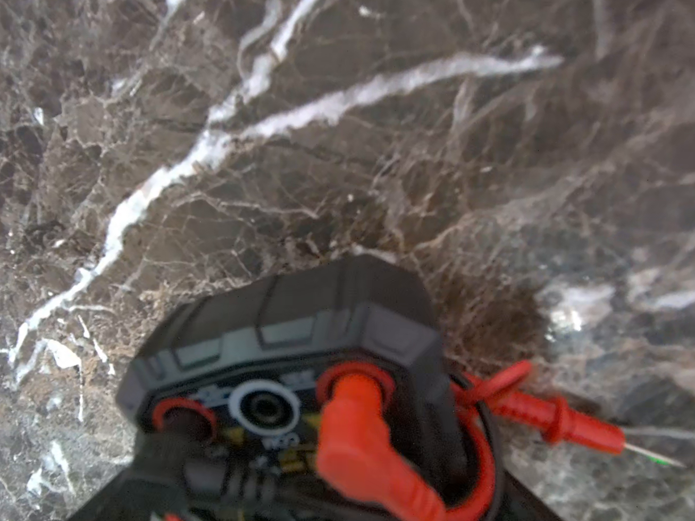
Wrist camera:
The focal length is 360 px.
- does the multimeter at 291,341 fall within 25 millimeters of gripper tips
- no
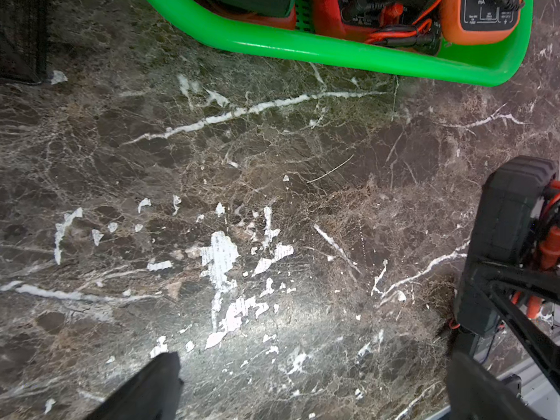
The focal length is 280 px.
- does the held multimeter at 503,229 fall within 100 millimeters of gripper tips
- no
